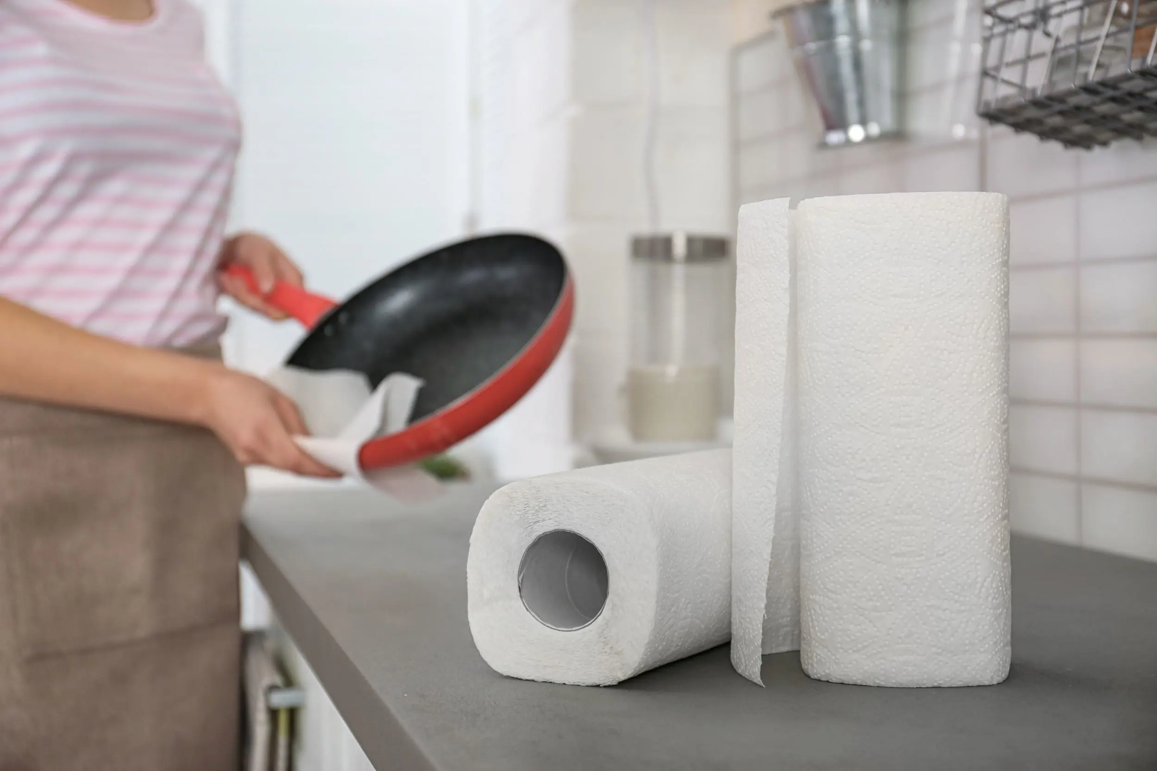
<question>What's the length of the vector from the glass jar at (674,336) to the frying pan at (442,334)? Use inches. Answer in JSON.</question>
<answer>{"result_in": 15.7}</answer>
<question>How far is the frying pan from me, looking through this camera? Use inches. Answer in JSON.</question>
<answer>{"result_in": 48.1}</answer>
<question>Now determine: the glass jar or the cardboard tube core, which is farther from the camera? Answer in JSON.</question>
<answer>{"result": "glass jar"}</answer>
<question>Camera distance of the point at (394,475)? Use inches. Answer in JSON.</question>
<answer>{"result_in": 40.8}</answer>
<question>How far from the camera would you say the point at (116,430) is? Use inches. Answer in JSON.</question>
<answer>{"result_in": 43.7}</answer>
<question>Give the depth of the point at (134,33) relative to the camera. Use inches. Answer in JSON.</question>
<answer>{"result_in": 45.7}</answer>
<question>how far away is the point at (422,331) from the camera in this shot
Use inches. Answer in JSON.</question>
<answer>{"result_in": 48.2}</answer>
